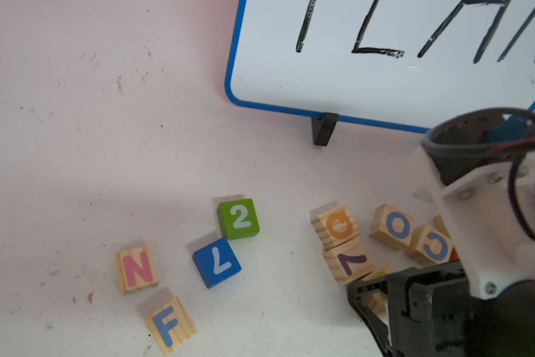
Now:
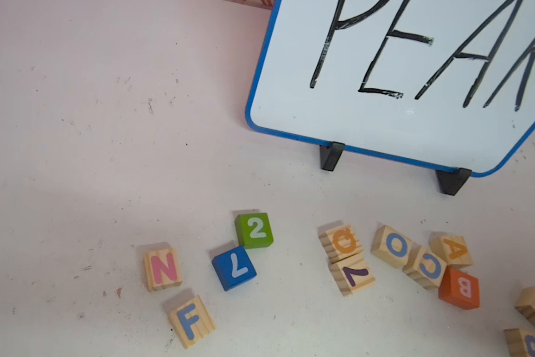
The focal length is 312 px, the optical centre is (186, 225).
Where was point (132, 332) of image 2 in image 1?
[106, 340]
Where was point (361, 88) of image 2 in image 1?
[355, 48]
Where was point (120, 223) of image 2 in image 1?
[90, 221]
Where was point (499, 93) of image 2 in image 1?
[516, 42]
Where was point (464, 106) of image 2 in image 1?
[475, 61]
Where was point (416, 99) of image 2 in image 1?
[418, 57]
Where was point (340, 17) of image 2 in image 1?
out of view
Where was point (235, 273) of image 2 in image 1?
[217, 269]
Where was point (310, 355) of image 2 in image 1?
[302, 354]
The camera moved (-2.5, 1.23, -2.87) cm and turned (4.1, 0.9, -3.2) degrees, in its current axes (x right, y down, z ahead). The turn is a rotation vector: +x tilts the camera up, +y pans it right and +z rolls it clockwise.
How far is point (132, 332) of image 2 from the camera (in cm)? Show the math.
Match in image 1: (106, 340)
Lens distortion: small, but non-square pixels can throw off triangulation
Depth by eye ≈ 25.7 cm
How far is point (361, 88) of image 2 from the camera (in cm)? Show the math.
Match in image 1: (355, 48)
Lens distortion: small, but non-square pixels can throw off triangulation
Depth by eye ≈ 30.8 cm
